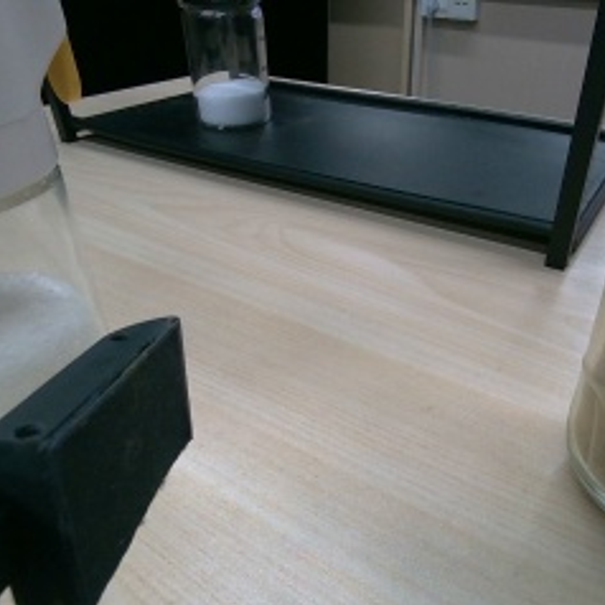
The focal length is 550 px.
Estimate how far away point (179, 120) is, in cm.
45.1
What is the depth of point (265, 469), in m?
0.165
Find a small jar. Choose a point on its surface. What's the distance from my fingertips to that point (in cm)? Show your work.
Where the fingertips would meet: pixel (411, 337), depth ~ 11.2 cm
Small jar: pixel (219, 110), depth ~ 42.2 cm
Forward = object depth - fingertip depth = 42.2 - 11.2 = 31.0 cm
Right of the fingertips ~ -12.2 cm
Down from the fingertips ~ -15.5 cm
Total distance = sqrt(forward**2 + right**2 + down**2) = sqrt(31.0**2 + (-12.2)**2 + (-15.5)**2) = 36.7 cm
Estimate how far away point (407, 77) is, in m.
1.779
